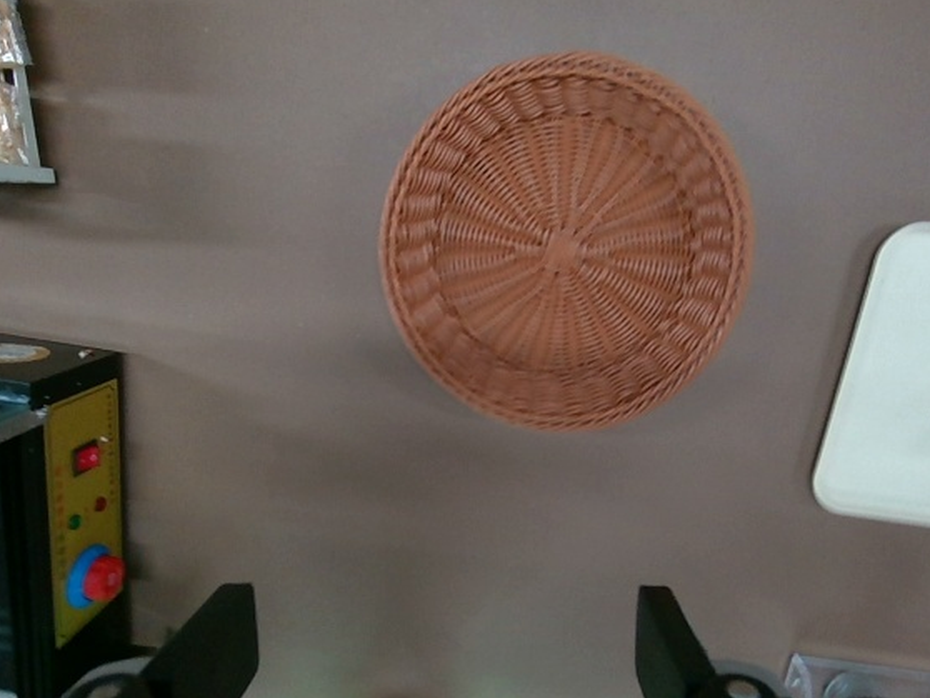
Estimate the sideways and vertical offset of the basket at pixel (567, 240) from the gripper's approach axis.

Right: 7.2 centimeters; up: 11.2 centimeters

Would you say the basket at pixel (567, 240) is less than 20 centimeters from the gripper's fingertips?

No

